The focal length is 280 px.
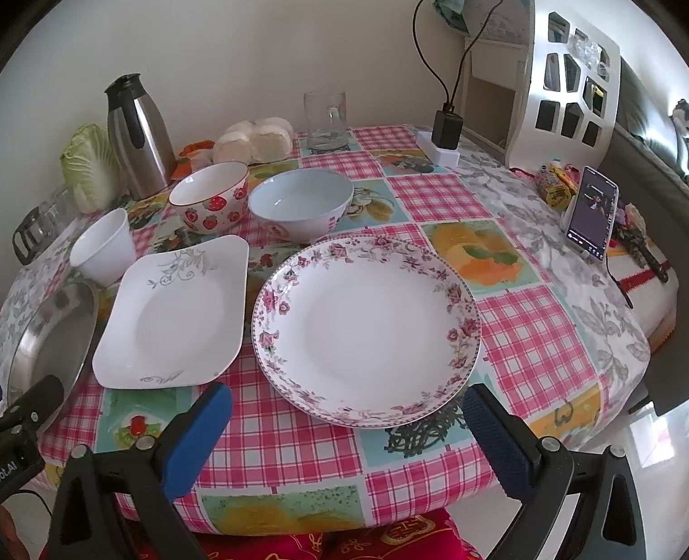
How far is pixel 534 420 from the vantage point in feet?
0.530

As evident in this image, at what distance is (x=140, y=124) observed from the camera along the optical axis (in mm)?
329

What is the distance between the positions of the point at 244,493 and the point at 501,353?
0.759ft

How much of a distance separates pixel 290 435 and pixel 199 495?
0.285ft

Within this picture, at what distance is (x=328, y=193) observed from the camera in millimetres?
314

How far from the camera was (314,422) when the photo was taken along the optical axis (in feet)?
0.583

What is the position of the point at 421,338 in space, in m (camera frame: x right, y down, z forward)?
(0.063, 0.047, 0.217)

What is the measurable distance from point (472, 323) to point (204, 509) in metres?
0.248

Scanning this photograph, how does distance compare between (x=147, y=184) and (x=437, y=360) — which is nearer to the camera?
(x=437, y=360)

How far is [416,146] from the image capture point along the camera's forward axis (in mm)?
519

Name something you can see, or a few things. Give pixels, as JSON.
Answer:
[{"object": "propped phone", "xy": [593, 212]}]

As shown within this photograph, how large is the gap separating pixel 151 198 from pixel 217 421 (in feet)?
1.776

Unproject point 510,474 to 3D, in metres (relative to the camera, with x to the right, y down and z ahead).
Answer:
(0.050, 0.057, 0.056)

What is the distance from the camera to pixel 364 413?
0.170 m

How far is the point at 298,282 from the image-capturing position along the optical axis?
0.251 m

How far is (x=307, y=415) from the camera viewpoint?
18.1cm

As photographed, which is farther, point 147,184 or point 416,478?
point 147,184

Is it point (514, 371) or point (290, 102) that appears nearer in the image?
point (514, 371)
